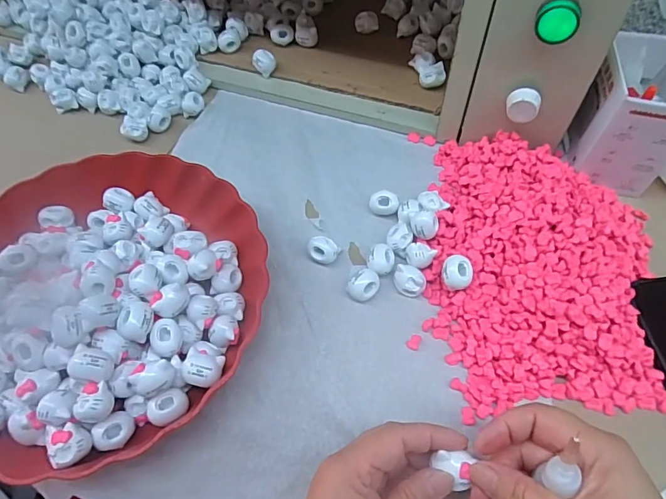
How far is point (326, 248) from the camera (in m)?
0.360
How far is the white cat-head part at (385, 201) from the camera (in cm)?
39.5
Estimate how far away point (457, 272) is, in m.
0.330
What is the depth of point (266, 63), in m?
0.475
